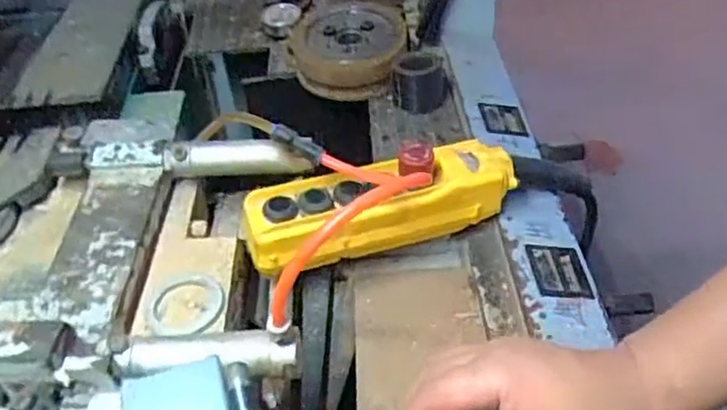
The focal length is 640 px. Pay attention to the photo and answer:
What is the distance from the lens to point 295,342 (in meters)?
0.405

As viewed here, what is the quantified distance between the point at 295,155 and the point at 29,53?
1.345 ft

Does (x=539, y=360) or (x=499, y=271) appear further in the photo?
(x=499, y=271)

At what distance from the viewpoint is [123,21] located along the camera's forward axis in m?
0.819

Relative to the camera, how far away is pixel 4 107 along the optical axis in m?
0.691

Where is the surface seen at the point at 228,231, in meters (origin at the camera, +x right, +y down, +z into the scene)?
(-0.128, 0.025, 0.609)

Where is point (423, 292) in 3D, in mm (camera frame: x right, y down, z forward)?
(54, 78, 576)

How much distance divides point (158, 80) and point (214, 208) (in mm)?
319

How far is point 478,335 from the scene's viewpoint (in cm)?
53.6

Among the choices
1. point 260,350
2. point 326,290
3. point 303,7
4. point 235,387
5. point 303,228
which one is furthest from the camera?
point 303,7

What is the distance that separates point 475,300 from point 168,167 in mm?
287

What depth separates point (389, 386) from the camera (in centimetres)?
50.8

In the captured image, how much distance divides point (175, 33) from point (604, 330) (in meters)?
0.708

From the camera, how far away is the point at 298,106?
87.6 cm

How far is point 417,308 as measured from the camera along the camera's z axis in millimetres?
562

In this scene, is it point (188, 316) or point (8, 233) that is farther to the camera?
point (8, 233)

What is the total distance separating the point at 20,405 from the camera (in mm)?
331

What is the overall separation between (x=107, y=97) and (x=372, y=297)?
38.0 cm

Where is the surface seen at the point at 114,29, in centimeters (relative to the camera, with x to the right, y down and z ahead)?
(-31.3, -22.0, 80.6)

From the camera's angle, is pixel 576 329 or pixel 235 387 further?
pixel 576 329

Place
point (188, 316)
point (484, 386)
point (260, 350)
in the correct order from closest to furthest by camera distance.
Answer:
point (484, 386)
point (260, 350)
point (188, 316)

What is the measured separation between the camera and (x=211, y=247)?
0.522 m

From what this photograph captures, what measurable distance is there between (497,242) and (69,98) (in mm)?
482
